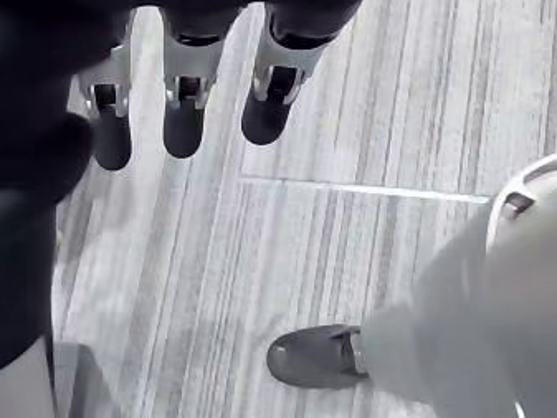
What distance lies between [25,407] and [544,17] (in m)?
0.785

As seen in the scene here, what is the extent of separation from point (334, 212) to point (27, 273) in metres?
0.628

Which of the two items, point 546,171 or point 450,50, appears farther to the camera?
point 450,50

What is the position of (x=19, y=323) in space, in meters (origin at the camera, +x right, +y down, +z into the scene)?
(-0.032, 0.014, 0.057)

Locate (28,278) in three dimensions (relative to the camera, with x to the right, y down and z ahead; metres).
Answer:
(-0.030, 0.009, 0.057)

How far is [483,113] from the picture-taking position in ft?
2.260

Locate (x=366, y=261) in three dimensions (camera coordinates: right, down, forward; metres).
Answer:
(0.104, 0.066, 0.660)

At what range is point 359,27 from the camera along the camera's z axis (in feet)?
2.391

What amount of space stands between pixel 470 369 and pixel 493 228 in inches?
2.33

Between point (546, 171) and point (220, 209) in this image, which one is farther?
point (220, 209)

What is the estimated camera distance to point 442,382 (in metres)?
0.254

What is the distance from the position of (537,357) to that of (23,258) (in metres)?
0.149

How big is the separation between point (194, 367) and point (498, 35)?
0.577m

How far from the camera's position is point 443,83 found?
27.61 inches

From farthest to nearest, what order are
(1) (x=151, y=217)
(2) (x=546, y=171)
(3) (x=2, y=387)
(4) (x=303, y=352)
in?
(1) (x=151, y=217), (4) (x=303, y=352), (2) (x=546, y=171), (3) (x=2, y=387)

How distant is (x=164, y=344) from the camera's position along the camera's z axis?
2.155 ft

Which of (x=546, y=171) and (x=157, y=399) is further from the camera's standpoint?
(x=157, y=399)

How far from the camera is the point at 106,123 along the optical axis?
15.5 centimetres

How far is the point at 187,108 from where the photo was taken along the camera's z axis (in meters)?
0.166

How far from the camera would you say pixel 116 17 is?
0.199ft

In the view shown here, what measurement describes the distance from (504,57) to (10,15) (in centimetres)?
74.4

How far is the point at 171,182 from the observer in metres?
0.705

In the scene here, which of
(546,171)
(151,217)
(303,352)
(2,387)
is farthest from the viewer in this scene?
(151,217)
